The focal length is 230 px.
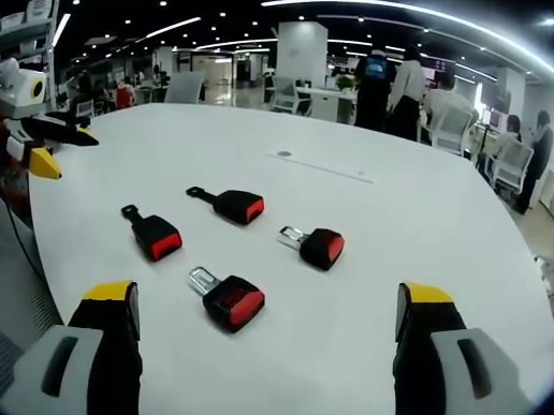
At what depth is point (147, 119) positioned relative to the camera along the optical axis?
102.4cm

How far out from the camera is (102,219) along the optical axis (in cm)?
31.3

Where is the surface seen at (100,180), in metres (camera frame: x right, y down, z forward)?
(-0.428, -0.056, 0.428)

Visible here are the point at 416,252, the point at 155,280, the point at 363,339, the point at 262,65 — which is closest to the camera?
the point at 363,339

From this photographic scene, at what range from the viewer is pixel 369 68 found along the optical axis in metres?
2.221

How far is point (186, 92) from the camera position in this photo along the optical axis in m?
1.465

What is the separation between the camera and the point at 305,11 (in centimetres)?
375.7

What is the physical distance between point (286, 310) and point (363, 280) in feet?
0.354

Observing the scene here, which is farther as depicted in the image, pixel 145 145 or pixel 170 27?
pixel 170 27

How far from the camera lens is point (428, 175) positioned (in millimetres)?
595

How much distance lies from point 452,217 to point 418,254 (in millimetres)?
201

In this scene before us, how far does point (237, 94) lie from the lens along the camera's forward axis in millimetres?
5270

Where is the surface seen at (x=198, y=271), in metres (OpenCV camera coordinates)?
(-0.093, 0.079, 0.254)

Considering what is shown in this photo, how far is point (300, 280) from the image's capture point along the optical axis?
264 millimetres

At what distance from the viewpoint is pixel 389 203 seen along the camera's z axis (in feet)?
1.425

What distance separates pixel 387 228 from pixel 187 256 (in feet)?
1.041

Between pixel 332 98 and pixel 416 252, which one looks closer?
pixel 416 252

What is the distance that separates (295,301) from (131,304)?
187mm

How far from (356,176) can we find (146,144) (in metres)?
0.673

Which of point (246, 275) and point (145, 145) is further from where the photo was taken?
point (145, 145)

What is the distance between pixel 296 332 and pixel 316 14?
5.879 metres

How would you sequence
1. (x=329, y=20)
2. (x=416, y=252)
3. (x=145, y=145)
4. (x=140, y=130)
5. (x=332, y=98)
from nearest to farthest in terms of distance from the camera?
(x=416, y=252)
(x=145, y=145)
(x=140, y=130)
(x=332, y=98)
(x=329, y=20)

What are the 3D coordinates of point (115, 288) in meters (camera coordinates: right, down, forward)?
(-0.076, 0.042, 0.084)
